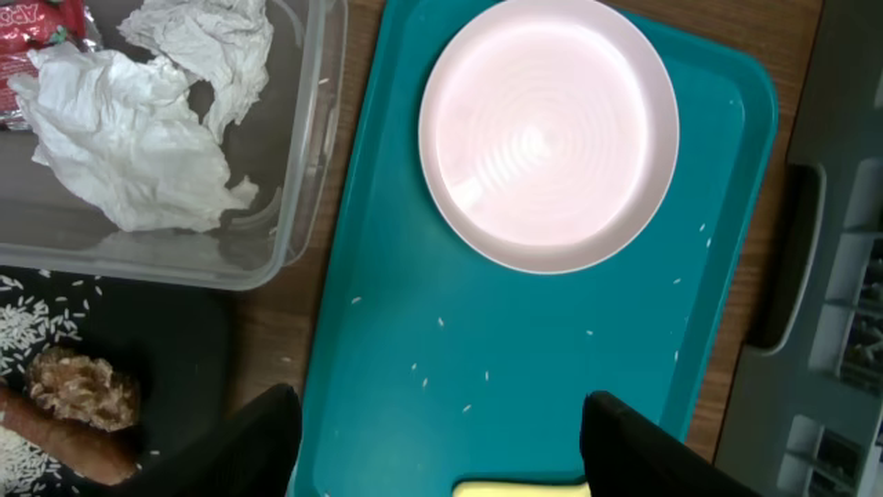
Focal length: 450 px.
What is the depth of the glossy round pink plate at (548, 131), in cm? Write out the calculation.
Physical size ≈ 18.7 cm
Edge pixels: (420, 136), (679, 136)
Apparent size = 679 − 420 = 259 px
Distance = focal length × physical size ÷ apparent size = 450 × 18.7 ÷ 259 = 32.5 cm
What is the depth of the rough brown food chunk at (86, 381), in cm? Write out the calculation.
Physical size ≈ 3.9 cm
Edge pixels: (76, 420), (93, 358)
Apparent size = √((93 − 76)² + (420 − 358)²) = 64 px
Distance = focal length × physical size ÷ apparent size = 450 × 3.9 ÷ 64 = 27.4 cm
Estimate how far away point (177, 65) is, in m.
0.257
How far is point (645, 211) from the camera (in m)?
0.327
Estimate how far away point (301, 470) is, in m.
0.320
